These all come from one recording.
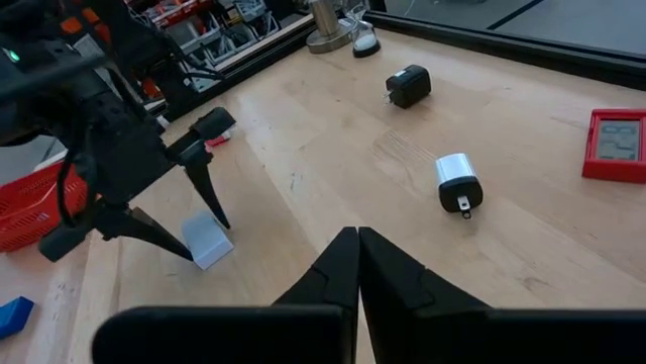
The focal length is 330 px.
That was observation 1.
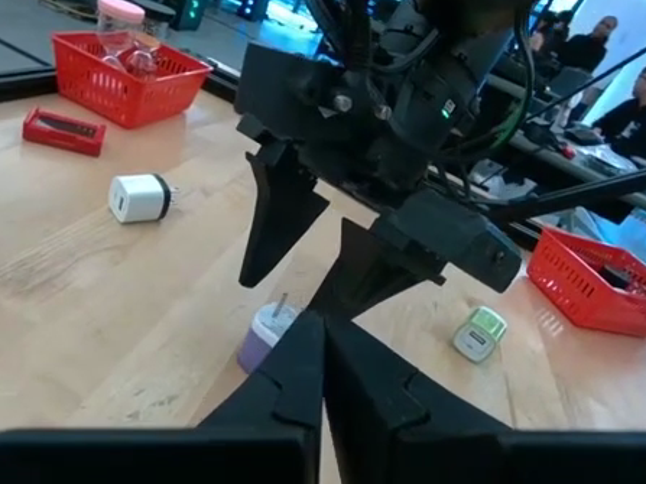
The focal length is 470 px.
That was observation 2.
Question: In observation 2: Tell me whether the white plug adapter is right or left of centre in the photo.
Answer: left

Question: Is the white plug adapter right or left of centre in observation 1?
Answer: right

